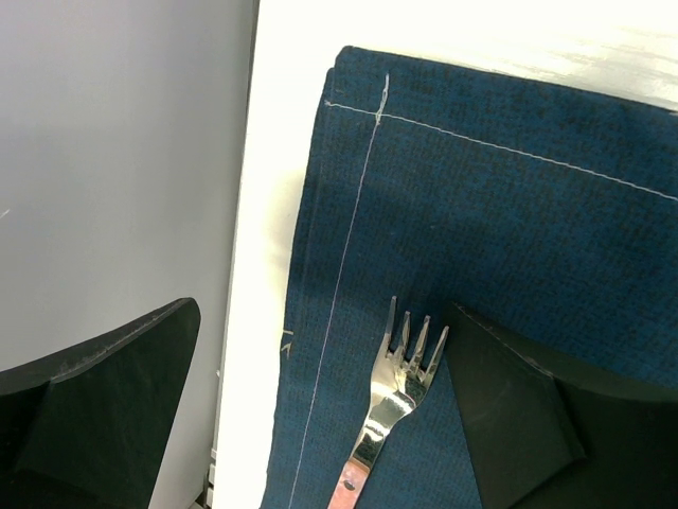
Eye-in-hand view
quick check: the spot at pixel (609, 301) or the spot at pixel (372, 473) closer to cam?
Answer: the spot at pixel (609, 301)
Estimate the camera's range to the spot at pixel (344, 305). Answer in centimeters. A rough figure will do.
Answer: roughly 17 centimetres
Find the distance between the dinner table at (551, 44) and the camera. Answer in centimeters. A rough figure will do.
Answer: roughly 11 centimetres
